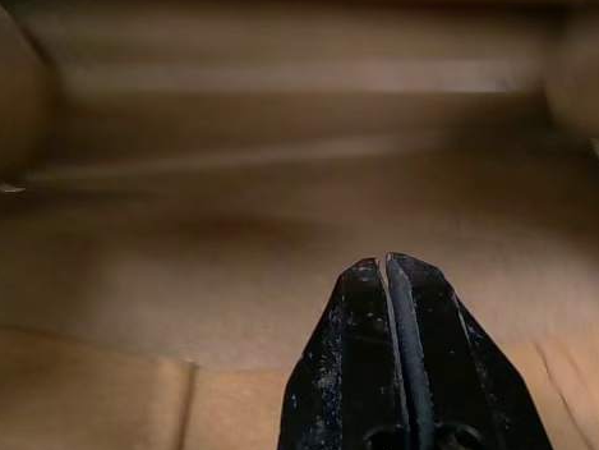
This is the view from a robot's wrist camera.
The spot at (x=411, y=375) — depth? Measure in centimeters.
approx. 7 centimeters

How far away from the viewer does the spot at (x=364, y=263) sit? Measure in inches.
approx. 4 inches

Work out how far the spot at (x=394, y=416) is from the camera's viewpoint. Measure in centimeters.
approx. 6 centimeters

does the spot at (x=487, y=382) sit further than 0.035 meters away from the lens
yes

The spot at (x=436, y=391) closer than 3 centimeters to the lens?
no

